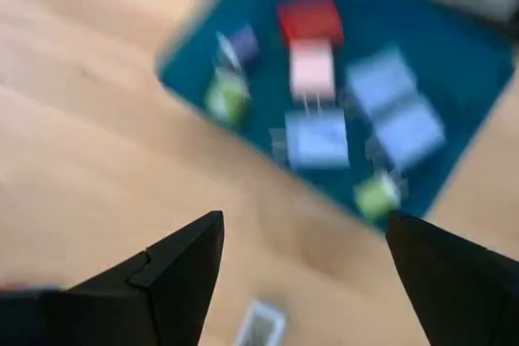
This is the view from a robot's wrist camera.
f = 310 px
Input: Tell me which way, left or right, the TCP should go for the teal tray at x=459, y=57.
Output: Right
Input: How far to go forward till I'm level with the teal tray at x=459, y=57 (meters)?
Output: 0.227 meters
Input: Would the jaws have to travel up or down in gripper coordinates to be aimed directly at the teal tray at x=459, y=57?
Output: Up
